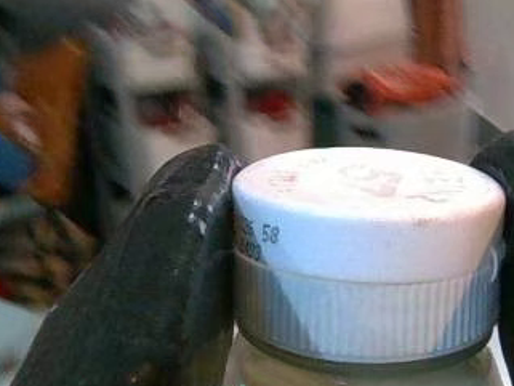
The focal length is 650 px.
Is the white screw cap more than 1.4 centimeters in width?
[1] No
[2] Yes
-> 2
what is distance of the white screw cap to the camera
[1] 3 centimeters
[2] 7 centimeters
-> 2
